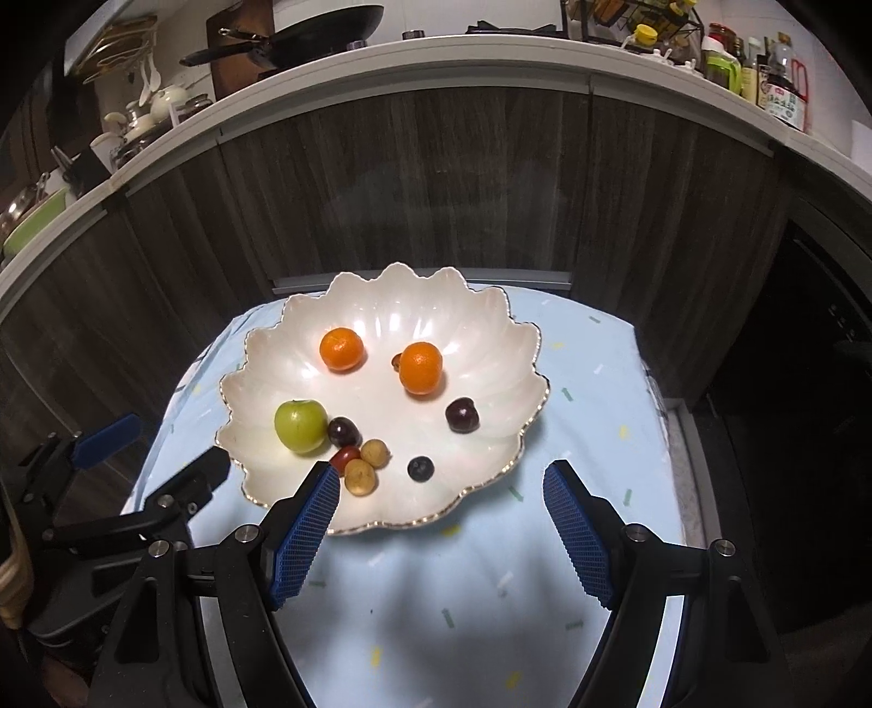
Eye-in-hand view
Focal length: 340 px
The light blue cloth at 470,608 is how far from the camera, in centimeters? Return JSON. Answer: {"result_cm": 19.2}
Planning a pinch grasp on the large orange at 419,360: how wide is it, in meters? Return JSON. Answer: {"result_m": 0.037}
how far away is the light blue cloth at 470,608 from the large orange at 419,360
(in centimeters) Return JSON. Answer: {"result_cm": 20.1}
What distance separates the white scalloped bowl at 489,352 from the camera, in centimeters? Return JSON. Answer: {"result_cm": 31.3}
